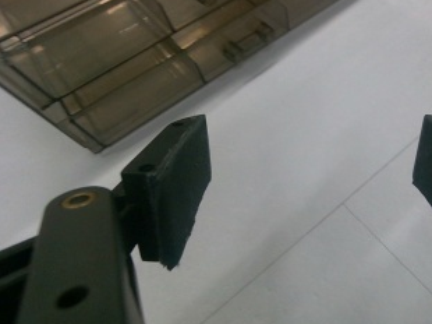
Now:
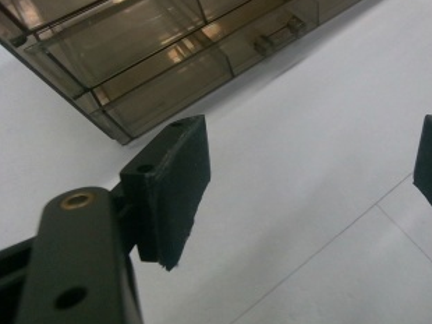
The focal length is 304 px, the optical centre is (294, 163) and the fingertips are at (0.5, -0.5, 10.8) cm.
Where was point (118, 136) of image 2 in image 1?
[90, 144]
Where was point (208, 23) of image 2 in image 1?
[175, 31]
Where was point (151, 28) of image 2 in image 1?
[122, 36]
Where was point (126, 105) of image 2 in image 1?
[96, 114]
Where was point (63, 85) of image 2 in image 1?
[29, 97]
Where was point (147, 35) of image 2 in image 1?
[117, 44]
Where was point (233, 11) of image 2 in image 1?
[202, 19]
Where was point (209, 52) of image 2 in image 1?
[180, 59]
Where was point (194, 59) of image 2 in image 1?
[164, 66]
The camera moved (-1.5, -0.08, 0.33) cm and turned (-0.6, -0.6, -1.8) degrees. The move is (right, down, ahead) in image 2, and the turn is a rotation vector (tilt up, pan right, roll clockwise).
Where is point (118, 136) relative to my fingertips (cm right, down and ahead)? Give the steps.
In image 1: (90, 144)
Lens distortion: small
With the camera's turn undone = (90, 144) rotated by (0.6, 0.6, 1.8) degrees = (95, 135)
Parallax in x = 95 − 118 = -23 px
Pixels from centre = 95 − 294 = -199 px
Depth = (focal length × move right − pixels from centre × move ahead) / parallax = (304 × (-1.5) − (-199) × 0.33) / (-23) = (-456 − (-65.67)) / (-23) = -390.33 / (-23) = 17.0 cm
Right of the camera = (x − centre x) × depth / focal length = (118 − 294) × 17.0 / 304 = -9.8 cm
Down from the camera = (y − centre y) × depth / focal length = (136 − 163) × 17.0 / 304 = -1.5 cm
Offset = (right, down, depth) − fingertips = (-9.8, -1.5, 17.0) − (0.5, -0.5, 10.8) = (-10.3, -1.0, 6.2) cm
Between the fingers? no
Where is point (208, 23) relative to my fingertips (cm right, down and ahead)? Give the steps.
In image 1: (175, 31)
Lens distortion: small
With the camera's turn undone = (175, 31) rotated by (0.6, 0.6, 1.8) degrees = (182, 24)
Parallax in x = 182 − 208 = -26 px
Pixels from centre = 182 − 294 = -112 px
Depth = (focal length × move right − pixels from centre × move ahead) / parallax = (304 × (-1.5) − (-112) × 0.33) / (-26) = (-456 − (-36.96)) / (-26) = -419.04 / (-26) = 16.1 cm
Right of the camera = (x − centre x) × depth / focal length = (208 − 294) × 16.1 / 304 = -4.6 cm
Down from the camera = (y − centre y) × depth / focal length = (23 − 163) × 16.1 / 304 = -7.4 cm
Offset = (right, down, depth) − fingertips = (-4.6, -7.4, 16.1) − (0.5, -0.5, 10.8) = (-5.1, -6.9, 5.3) cm
Between the fingers? no
